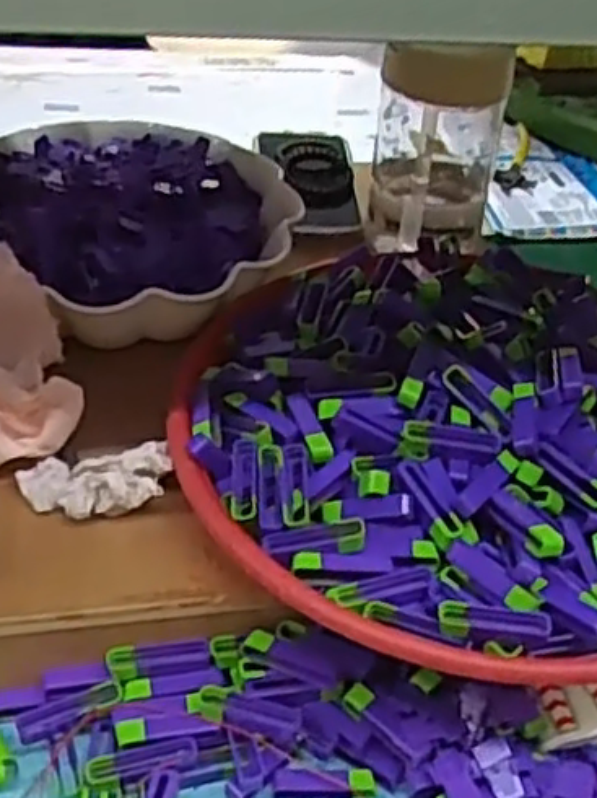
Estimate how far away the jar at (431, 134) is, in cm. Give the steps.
Opposite edges: (433, 42), (413, 252)
Real size ≈ 13.8 cm
Size in the image = √((433 − 413)² + (252 − 42)²) = 211 px
Focal length ≈ 980 px
Distance = focal length × real size ÷ size in the image = 980 × 13.8 ÷ 211 = 64.1 cm
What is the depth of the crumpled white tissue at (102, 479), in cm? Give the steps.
Opposite edges: (20, 493), (172, 468)
Real size ≈ 7.4 cm
Size in the image = √((172 − 20)² + (493 − 468)²) = 154 px
Distance = focal length × real size ÷ size in the image = 980 × 7.4 ÷ 154 = 47.1 cm
